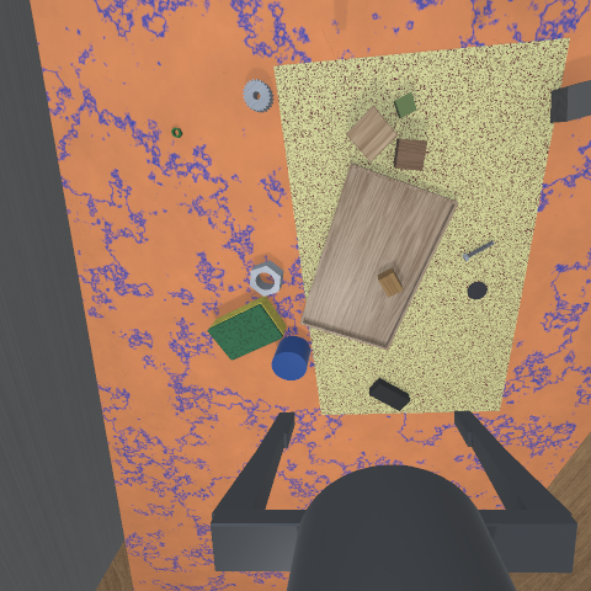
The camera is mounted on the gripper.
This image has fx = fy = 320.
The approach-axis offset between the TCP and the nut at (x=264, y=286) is 26.9 cm.
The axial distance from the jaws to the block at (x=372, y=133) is 18.9 cm.
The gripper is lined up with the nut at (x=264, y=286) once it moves 12.9 cm to the left and 3.2 cm up.
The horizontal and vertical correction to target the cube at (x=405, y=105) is 4.2 cm to the right and 22.8 cm up.
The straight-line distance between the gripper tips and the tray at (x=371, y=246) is 27.2 cm.
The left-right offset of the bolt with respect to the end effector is 14.6 cm to the right.
